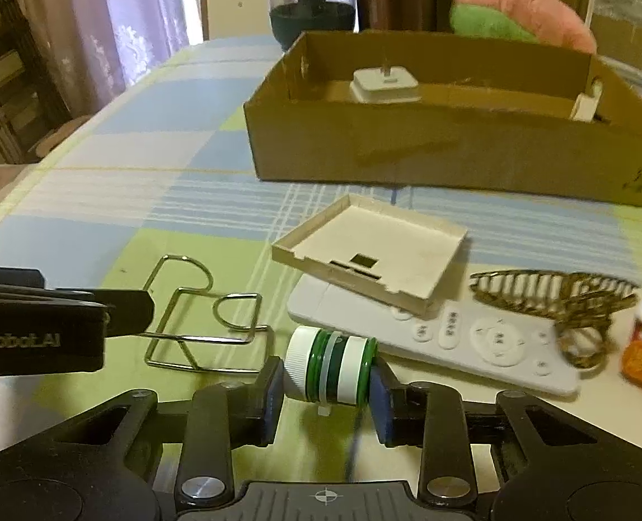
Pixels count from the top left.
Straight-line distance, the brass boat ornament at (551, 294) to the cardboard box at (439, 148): twelve centimetres.
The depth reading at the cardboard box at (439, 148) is twenty-seven centimetres.
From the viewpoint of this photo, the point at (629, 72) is forty-four centimetres away.
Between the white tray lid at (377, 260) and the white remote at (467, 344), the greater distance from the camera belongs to the white tray lid.
